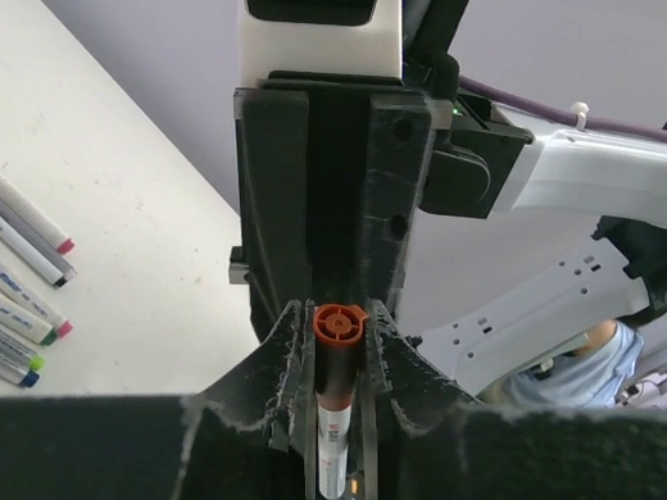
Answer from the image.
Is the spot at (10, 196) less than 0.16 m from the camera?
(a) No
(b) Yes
a
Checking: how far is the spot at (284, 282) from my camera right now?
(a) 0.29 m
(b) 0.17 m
b
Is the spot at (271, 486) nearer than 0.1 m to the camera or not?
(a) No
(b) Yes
b
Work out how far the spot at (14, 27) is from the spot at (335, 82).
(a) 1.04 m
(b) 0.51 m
b
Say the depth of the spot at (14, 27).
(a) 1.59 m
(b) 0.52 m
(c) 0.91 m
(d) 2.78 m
b
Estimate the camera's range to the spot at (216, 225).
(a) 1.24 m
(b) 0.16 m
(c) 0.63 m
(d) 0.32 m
c
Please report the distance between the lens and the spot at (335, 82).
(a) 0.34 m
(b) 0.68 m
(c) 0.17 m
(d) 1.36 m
c
